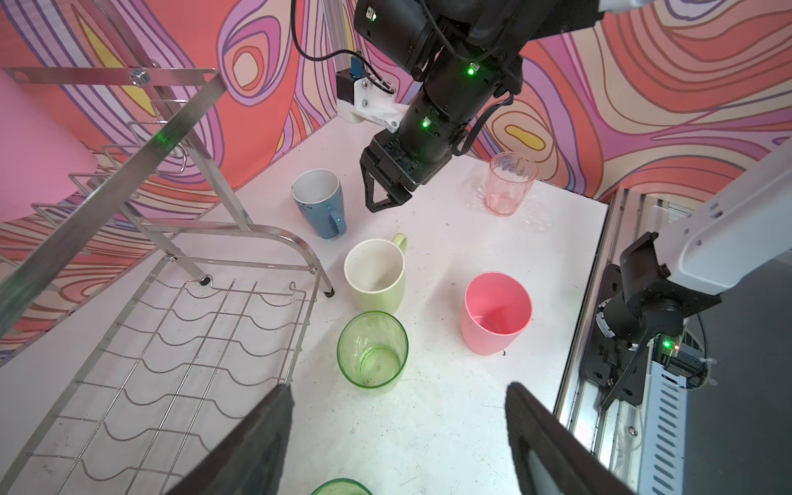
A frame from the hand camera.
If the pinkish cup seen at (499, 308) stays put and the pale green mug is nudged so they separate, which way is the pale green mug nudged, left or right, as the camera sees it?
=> left
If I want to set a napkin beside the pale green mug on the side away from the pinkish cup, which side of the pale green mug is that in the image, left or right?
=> left
